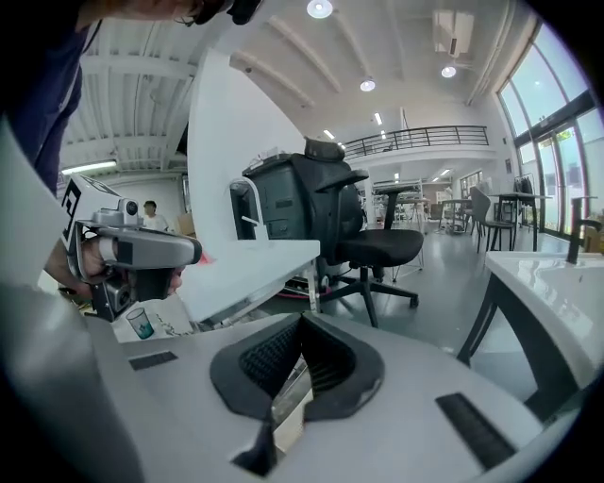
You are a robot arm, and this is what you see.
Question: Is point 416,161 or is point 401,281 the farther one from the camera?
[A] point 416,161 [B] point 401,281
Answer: A

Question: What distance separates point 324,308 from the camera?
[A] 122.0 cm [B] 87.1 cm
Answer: B

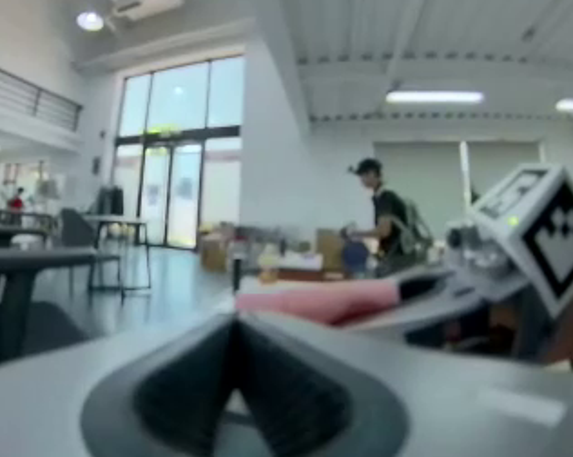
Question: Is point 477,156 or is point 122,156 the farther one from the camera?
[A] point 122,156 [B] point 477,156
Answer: A

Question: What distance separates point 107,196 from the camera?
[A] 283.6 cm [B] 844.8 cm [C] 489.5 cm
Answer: C

